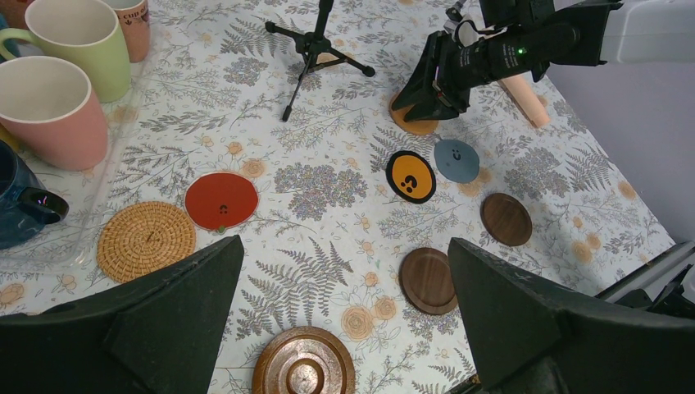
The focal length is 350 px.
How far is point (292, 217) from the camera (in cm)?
45.6
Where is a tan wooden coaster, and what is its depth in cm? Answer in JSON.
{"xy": [305, 365], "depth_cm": 37.6}
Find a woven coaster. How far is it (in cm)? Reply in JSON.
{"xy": [148, 235], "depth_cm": 39.2}
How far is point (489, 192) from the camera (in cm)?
57.3
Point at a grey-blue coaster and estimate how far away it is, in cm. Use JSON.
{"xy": [456, 160], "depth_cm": 58.4}
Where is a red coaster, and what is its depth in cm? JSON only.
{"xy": [220, 203], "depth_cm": 43.6}
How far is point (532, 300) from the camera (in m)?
0.08
